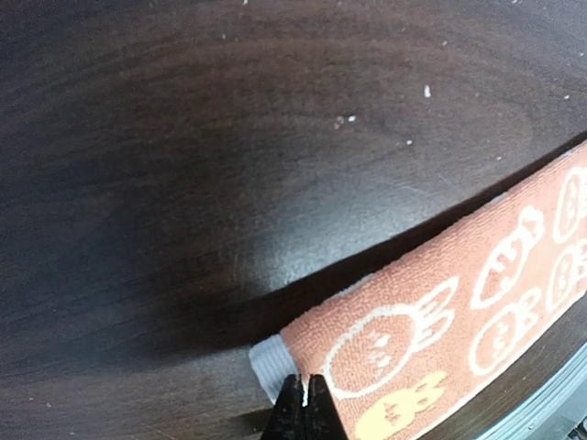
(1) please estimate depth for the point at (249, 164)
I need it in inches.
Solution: Roughly 3.6 inches.
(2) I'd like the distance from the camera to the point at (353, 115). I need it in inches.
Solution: Estimated at 3.8 inches.
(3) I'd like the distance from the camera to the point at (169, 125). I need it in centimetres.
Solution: The depth is 8.1 centimetres.
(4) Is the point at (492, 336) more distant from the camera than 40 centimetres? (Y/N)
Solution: N.
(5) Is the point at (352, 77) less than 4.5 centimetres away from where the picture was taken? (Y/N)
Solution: N.
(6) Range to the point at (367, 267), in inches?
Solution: The depth is 4.5 inches.
